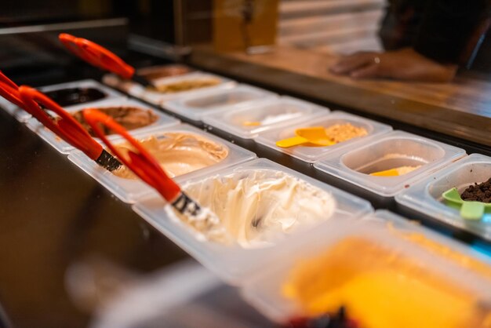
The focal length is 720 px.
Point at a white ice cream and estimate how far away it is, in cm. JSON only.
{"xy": [260, 204], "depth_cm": 63.9}
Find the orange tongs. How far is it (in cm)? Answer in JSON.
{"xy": [143, 163], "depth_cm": 56.6}
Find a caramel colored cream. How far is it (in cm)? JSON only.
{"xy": [177, 153], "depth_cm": 72.6}
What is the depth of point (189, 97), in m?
0.84
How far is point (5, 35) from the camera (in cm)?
90.2
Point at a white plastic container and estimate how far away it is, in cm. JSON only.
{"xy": [237, 255], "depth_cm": 52.7}
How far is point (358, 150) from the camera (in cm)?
68.4
